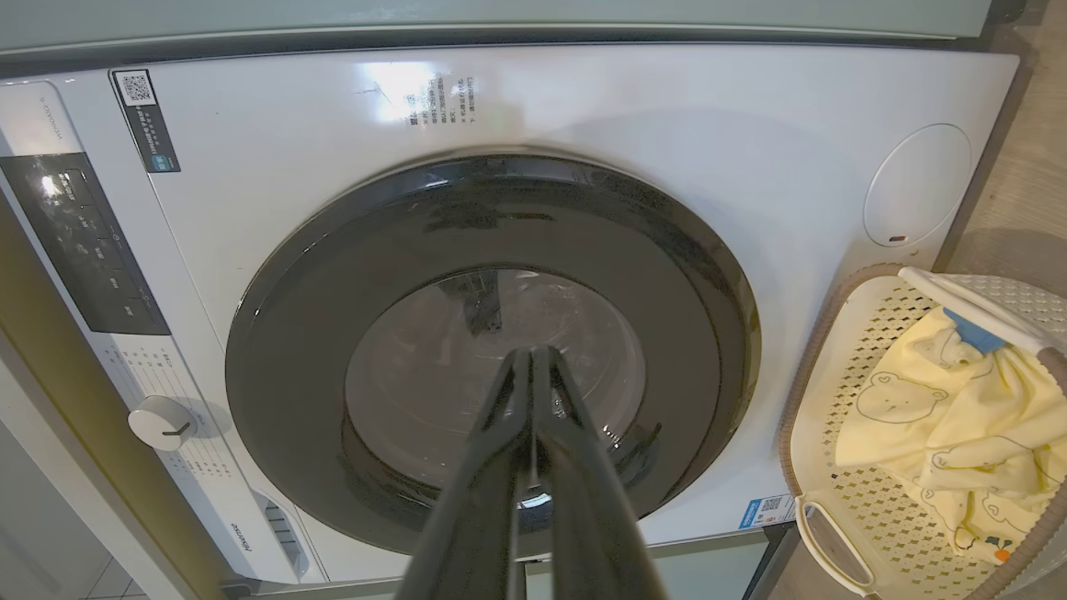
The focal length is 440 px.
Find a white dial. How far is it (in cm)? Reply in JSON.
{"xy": [161, 420], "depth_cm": 38.1}
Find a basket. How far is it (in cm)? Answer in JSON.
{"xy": [872, 539], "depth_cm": 42.2}
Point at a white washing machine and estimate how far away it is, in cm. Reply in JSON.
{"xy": [324, 222], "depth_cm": 28.7}
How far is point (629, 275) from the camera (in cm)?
34.0
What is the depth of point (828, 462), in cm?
48.5
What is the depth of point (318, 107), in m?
0.281
